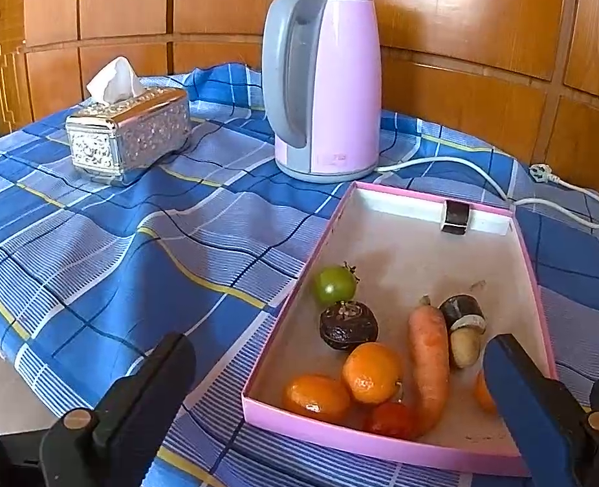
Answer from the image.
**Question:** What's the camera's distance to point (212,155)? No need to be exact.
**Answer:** ~567 mm

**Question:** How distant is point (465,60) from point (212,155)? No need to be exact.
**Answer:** ~419 mm

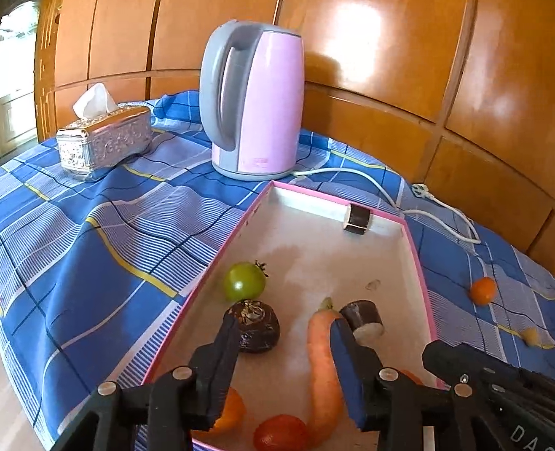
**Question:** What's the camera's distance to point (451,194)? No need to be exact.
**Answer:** ~479 mm

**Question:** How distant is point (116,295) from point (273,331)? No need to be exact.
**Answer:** ~137 mm

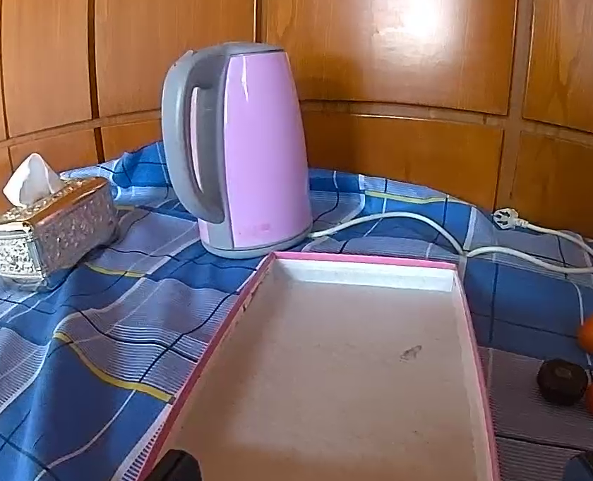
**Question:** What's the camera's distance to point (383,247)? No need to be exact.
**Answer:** ~480 mm

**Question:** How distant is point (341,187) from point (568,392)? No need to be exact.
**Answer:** ~454 mm

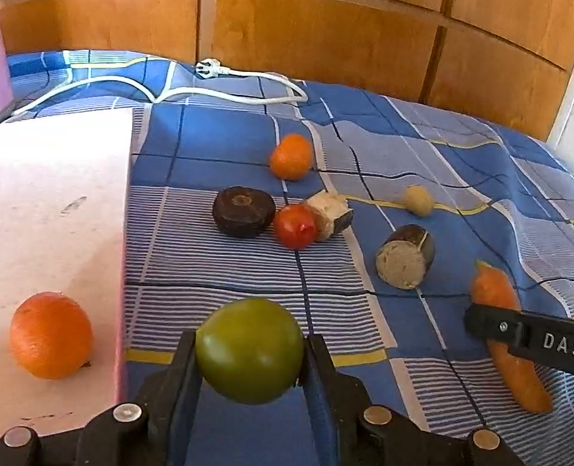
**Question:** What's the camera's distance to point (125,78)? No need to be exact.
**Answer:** ~451 mm

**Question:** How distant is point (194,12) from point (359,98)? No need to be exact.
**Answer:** ~272 mm

